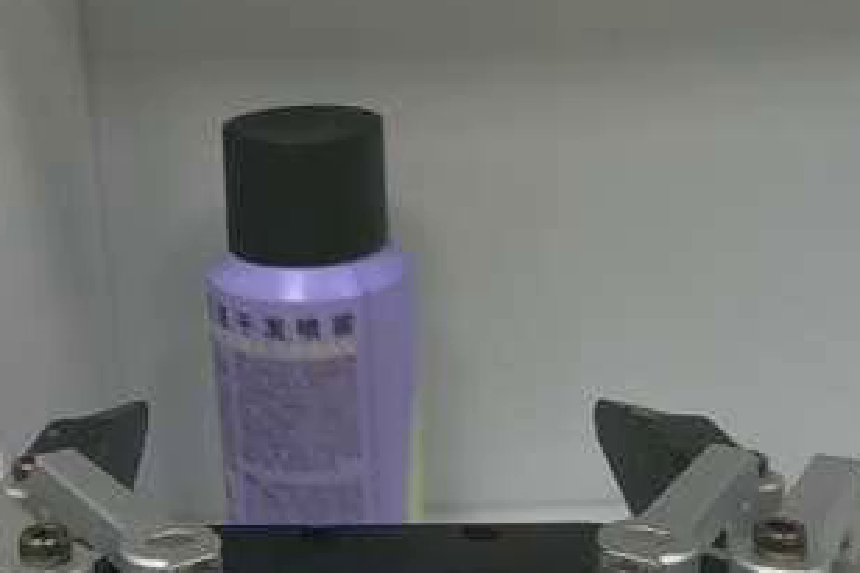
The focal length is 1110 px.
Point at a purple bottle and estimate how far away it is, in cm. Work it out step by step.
Position in the image: (308, 300)
Endpoints: (211, 320), (412, 311)
Apparent span = √((412 − 211)² + (320 − 311)²) = 201 px
Real span ≈ 4.0 cm
Distance = focal length × real span / apparent span = 1110 × 4.0 / 201 = 22.1 cm
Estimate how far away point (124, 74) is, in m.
0.27
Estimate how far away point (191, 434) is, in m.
0.29
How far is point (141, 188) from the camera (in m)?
0.28
